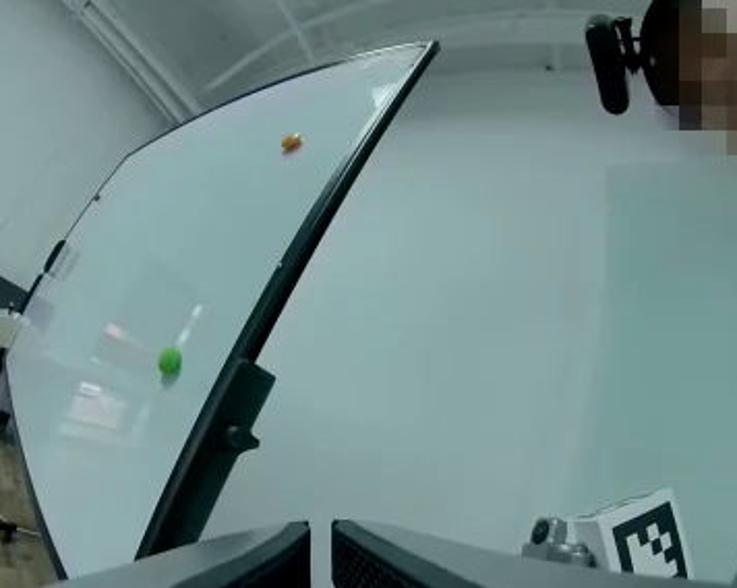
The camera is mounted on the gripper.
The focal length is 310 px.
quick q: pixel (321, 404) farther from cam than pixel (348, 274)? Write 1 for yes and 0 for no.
0
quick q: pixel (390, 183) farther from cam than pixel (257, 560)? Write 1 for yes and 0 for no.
1
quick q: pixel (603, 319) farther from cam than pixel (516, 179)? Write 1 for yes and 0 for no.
0
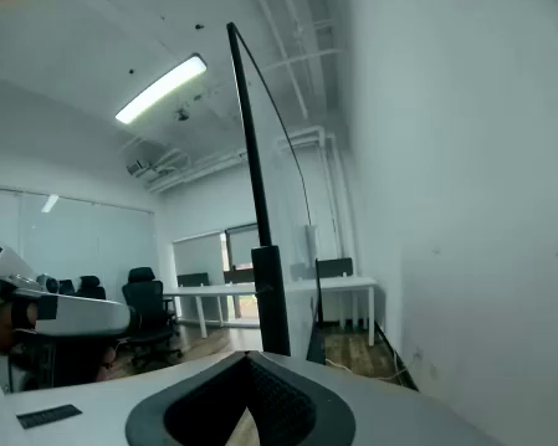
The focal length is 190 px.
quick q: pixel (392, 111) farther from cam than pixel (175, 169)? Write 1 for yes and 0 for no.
0
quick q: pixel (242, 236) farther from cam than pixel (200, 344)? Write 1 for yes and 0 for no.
1
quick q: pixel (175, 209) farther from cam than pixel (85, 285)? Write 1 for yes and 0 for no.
1
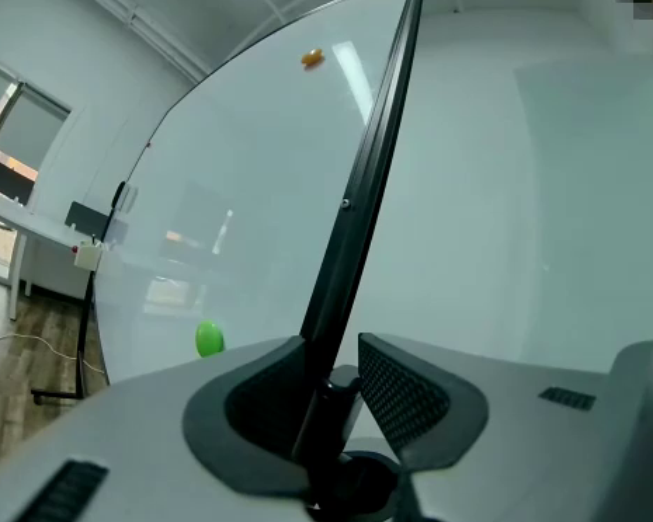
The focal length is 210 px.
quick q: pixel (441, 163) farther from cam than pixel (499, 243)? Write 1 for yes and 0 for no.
1
